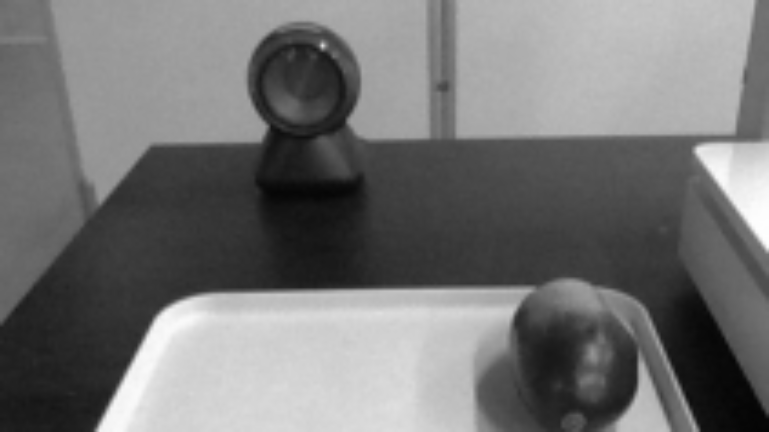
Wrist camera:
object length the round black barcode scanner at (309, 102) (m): 0.13
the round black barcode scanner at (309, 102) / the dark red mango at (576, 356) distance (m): 0.40
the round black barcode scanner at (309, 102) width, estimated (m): 0.08
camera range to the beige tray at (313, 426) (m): 0.47
